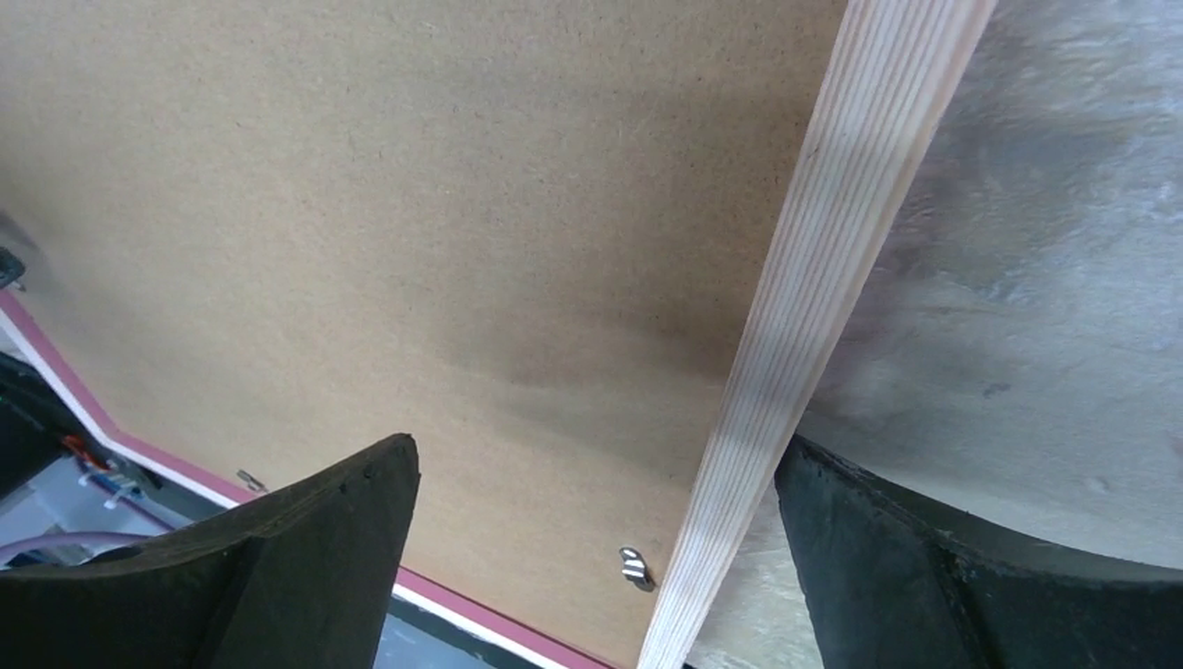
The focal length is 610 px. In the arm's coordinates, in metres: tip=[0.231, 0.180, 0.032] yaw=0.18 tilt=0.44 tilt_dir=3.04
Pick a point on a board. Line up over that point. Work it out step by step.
Board: pixel (384, 216)
Going straight down, the gripper lands at: (620, 407)
Error right in the picture ≈ -0.063 m
Error up in the picture ≈ 0.043 m
Picture right, in the arm's axes = (cos(yaw), sin(yaw)) = (cos(0.18), sin(0.18)) = (0.984, 0.179)
Picture up, in the arm's axes = (-sin(yaw), cos(yaw)) = (-0.179, 0.984)
Move = error right × picture right + error up × picture up = -0.063 × (0.984, 0.179) + 0.043 × (-0.179, 0.984) = (-0.070, 0.031) m
Target = tip + move = (0.231, 0.180) + (-0.070, 0.031) = (0.161, 0.211) m
Distance to move = √((-0.070)² + 0.031²) = 0.077 m
Lined up already (within 0.02 m)? 0.077 ≥ 0.02, so no
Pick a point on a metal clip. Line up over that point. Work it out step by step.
Metal clip: pixel (634, 570)
Going straight down, the gripper lands at: (620, 407)
Error right in the picture ≈ 0.007 m
Error up in the picture ≈ -0.080 m
Picture right, in the arm's axes = (cos(yaw), sin(yaw)) = (cos(0.18), sin(0.18)) = (0.984, 0.179)
Picture up, in the arm's axes = (-sin(yaw), cos(yaw)) = (-0.179, 0.984)
Move = error right × picture right + error up × picture up = 0.007 × (0.984, 0.179) + (-0.080) × (-0.179, 0.984) = (0.021, -0.077) m
Target = tip + move = (0.231, 0.180) + (0.021, -0.077) = (0.252, 0.103) m
Distance to move = √(0.021² + (-0.077)²) = 0.080 m
Lined up already (within 0.02 m)? 0.080 ≥ 0.02, so no
